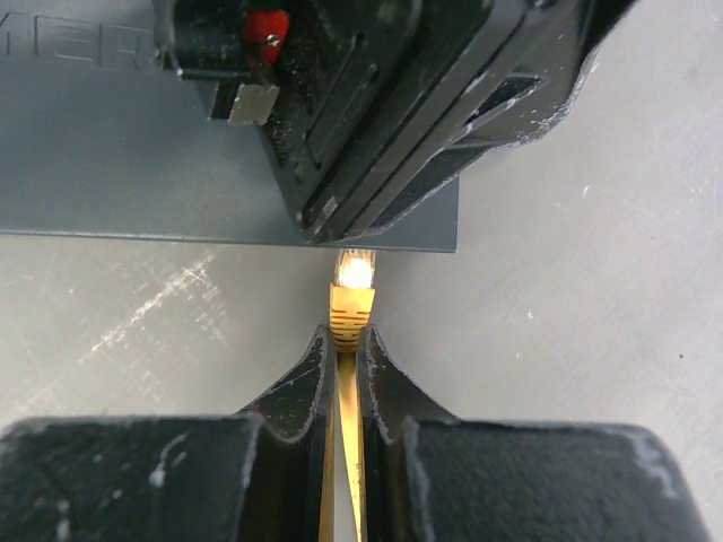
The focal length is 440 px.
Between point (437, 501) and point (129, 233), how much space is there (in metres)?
0.116

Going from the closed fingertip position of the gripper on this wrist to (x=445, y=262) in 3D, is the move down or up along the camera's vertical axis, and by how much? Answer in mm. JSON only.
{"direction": "up", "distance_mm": 25}

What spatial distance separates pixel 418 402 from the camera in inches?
3.32

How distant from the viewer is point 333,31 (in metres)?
0.062

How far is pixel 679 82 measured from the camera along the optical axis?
0.178 m

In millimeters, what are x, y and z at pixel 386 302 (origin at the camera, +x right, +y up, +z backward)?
(9, -10, -157)

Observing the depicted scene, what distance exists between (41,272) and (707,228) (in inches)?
9.82

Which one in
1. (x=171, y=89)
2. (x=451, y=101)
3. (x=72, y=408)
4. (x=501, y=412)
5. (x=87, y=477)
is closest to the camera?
(x=87, y=477)

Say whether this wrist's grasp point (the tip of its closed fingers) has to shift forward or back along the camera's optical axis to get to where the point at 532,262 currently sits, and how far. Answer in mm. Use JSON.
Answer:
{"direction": "forward", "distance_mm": 18}

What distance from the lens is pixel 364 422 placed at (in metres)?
0.073

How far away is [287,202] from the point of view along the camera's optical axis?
0.262 feet

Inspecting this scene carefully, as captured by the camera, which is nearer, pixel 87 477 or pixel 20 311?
pixel 87 477

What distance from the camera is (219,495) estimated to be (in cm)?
3.0

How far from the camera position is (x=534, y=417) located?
169mm

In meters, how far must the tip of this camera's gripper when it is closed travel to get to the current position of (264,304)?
0.031

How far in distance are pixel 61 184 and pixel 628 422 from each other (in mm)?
214

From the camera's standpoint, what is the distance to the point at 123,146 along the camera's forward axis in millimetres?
117

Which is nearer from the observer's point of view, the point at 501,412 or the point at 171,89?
the point at 171,89

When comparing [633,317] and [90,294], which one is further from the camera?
[633,317]

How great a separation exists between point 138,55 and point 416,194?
87 mm

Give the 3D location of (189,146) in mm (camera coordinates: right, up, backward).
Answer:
(-47, 35, -120)

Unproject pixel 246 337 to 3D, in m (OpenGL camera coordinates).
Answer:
(-0.039, -0.021, -0.150)

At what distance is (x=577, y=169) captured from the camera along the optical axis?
17.0 centimetres

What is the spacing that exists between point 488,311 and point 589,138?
0.258ft

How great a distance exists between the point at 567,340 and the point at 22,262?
19.1cm

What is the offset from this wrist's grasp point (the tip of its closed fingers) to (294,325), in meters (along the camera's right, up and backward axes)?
(-0.019, 0.003, -0.003)

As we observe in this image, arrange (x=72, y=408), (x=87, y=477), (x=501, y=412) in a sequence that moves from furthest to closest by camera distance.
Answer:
(x=501, y=412), (x=72, y=408), (x=87, y=477)
